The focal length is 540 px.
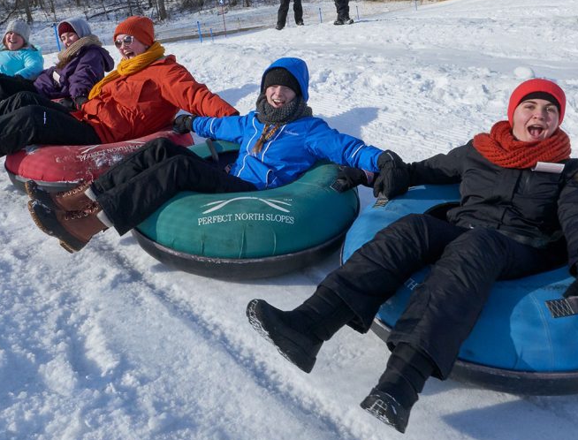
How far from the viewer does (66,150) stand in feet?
10.8

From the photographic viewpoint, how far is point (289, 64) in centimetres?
324

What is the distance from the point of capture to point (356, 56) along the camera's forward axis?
20.8ft

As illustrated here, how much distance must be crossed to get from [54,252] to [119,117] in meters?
1.26

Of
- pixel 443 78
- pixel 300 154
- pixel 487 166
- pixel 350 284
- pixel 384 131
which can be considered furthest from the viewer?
pixel 443 78

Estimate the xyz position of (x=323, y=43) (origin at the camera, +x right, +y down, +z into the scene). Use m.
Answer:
(0.49, -2.52, 7.64)

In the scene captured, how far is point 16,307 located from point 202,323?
877mm

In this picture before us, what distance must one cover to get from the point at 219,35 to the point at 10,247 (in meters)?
10.1

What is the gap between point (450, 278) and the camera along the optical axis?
1.87 meters

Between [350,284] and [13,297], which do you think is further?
[13,297]

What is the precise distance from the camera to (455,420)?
1909 mm

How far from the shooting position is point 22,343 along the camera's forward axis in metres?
2.21

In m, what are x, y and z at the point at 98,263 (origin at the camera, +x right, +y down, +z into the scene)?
(-1.02, 0.23, 2.86)

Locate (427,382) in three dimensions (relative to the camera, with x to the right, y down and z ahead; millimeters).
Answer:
(523, 613, 2091)

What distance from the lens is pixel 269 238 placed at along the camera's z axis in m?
2.51

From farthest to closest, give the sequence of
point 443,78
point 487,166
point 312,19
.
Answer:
point 312,19, point 443,78, point 487,166

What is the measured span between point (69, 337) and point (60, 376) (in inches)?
11.1

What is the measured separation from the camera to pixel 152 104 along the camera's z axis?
3.89 m

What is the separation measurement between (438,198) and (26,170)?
243 centimetres

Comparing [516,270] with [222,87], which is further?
[222,87]

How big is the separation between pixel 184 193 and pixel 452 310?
1.49 metres

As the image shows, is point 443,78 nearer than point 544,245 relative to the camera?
No

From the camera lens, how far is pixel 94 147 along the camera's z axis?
335cm
